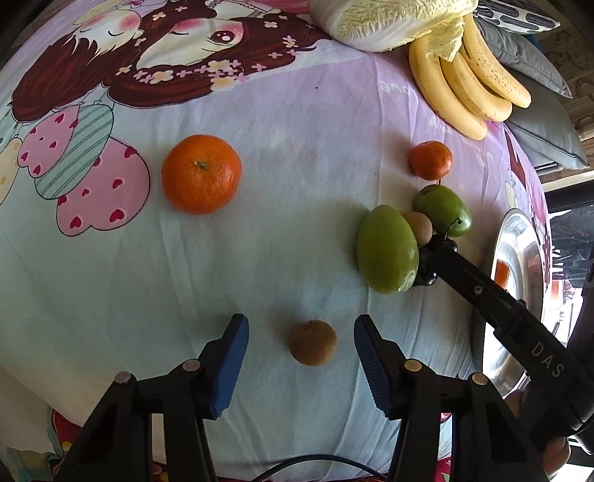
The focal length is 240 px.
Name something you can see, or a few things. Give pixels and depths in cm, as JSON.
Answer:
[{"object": "printed bedsheet", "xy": [281, 153], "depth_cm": 13.7}, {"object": "small brown fruit", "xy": [312, 343], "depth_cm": 11.0}]

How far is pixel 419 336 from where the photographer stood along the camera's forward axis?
15.1 cm

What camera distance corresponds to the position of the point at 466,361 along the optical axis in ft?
0.547

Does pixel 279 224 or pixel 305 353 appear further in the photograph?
pixel 279 224

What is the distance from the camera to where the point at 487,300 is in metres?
0.094

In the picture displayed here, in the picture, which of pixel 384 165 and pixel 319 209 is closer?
pixel 319 209

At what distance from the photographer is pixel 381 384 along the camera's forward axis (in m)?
0.070

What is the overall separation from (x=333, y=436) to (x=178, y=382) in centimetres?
12.0

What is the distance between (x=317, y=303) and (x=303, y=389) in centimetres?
5.3

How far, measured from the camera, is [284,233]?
0.431 feet

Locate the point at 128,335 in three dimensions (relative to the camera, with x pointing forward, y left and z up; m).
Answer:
(0.096, 0.088, -0.047)

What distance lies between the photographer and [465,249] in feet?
0.597

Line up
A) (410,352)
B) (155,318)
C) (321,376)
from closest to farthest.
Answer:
(155,318), (321,376), (410,352)

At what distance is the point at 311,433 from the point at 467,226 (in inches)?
7.42

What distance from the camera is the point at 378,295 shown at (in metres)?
0.144

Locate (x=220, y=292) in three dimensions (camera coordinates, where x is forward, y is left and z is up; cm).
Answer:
(11.6, 3.9, -2.6)

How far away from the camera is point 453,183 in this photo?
189mm

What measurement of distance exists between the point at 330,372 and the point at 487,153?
1.094 ft
